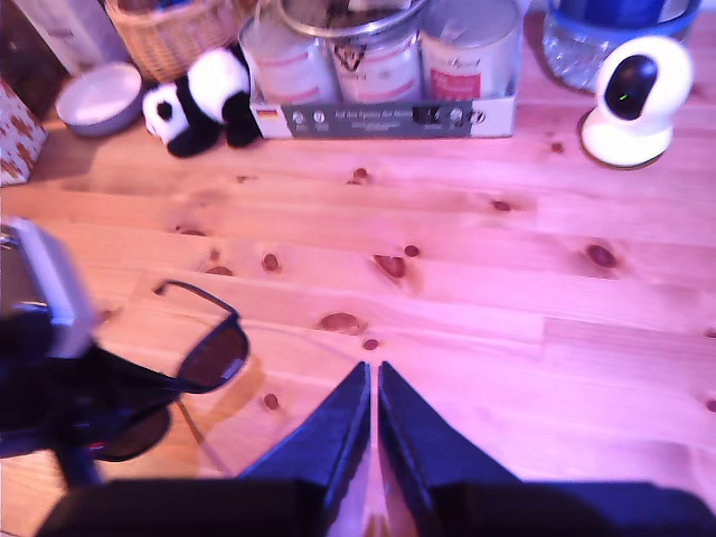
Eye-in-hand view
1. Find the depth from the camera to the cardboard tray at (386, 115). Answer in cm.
The camera is separated from the cardboard tray at (386, 115) by 58.2cm.
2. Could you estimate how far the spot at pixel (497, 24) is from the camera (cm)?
The depth of the spot at pixel (497, 24) is 50.4cm.
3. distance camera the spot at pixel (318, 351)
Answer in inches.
The z-distance from the camera to the spot at pixel (318, 351) is 18.6in.
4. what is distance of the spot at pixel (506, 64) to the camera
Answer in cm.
The distance between the lens and the spot at pixel (506, 64) is 52.4cm.
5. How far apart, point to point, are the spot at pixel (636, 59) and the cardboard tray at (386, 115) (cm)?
The segment joining the spot at pixel (636, 59) and the cardboard tray at (386, 115) has a length of 25.2cm.
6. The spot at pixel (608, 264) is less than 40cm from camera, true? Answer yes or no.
no
